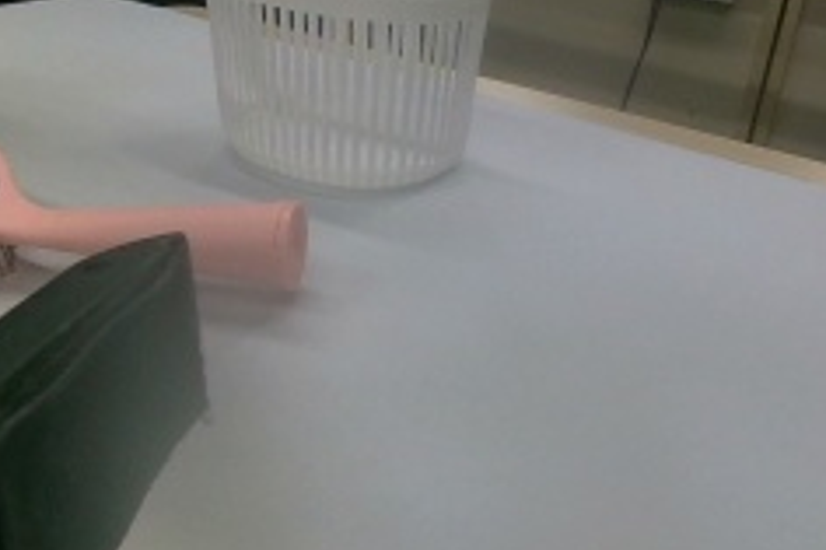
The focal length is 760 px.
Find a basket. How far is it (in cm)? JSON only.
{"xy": [348, 26], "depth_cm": 31.4}
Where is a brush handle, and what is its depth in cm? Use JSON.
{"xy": [250, 236], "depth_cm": 25.2}
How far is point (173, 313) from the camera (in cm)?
7.7
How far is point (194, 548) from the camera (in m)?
0.18
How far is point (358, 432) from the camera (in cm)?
21.7
